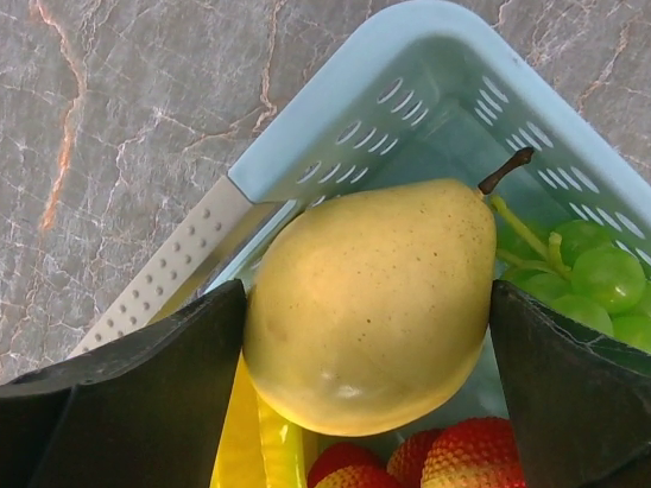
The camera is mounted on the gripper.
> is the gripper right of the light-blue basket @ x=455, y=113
Nope
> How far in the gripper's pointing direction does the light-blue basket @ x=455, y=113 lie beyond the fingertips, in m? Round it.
0.07 metres
